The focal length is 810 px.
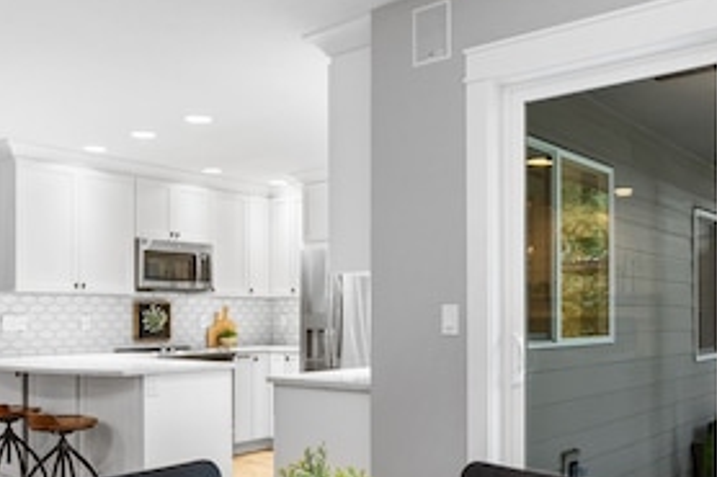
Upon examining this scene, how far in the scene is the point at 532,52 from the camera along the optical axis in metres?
2.95

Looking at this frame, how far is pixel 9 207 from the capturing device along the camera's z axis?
6.02m

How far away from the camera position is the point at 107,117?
5.23 meters

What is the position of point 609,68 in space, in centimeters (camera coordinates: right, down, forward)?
(86, -57, 286)

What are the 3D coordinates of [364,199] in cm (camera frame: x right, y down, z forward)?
(3, -16, 354)

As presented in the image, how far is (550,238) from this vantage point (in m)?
3.09

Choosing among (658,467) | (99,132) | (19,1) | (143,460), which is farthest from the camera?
(99,132)

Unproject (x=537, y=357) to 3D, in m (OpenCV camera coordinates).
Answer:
(0.67, 0.45, 3.05)

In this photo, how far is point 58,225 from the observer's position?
6.21 m

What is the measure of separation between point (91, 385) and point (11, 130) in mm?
1884

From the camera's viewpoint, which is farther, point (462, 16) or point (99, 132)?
point (99, 132)

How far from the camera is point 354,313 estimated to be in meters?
6.83

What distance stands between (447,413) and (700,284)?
3.28 ft

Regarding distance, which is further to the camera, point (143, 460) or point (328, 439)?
point (143, 460)

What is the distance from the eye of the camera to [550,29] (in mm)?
2909

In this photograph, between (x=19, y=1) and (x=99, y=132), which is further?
(x=99, y=132)

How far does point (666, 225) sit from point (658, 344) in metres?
0.42

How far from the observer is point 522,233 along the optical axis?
3063 millimetres

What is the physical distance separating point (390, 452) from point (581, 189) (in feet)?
4.12

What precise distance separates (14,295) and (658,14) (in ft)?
16.9

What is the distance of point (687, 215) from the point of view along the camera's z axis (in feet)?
9.07

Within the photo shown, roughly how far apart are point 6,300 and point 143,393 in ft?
7.28

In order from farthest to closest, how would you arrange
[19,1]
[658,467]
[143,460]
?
1. [143,460]
2. [19,1]
3. [658,467]
